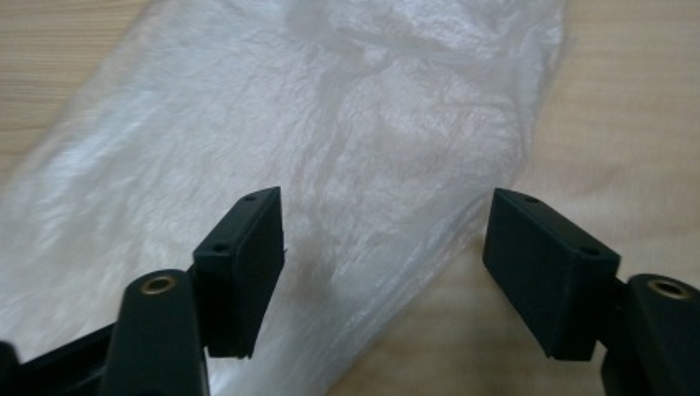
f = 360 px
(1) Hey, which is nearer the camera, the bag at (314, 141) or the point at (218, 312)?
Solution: point at (218, 312)
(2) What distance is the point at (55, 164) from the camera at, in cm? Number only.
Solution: 14.9
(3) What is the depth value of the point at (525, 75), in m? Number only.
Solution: 0.135
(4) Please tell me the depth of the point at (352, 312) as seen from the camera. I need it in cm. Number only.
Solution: 10.6
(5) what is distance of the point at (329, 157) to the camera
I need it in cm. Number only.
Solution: 13.1
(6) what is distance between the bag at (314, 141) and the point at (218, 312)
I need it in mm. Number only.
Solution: 80
